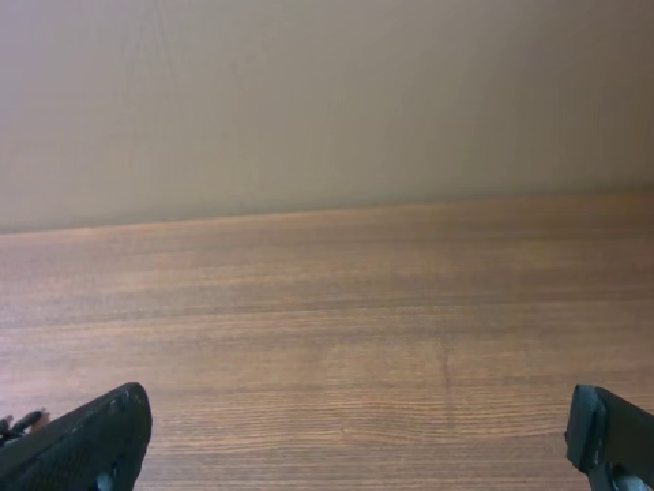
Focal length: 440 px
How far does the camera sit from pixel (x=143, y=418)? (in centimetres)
10 cm.

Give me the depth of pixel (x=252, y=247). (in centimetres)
55 cm.

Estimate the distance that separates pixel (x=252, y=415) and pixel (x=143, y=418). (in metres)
0.24 m.

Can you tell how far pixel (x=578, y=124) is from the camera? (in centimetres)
56 cm.

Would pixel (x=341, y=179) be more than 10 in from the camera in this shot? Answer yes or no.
Yes.

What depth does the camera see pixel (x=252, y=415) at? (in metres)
0.32 m.

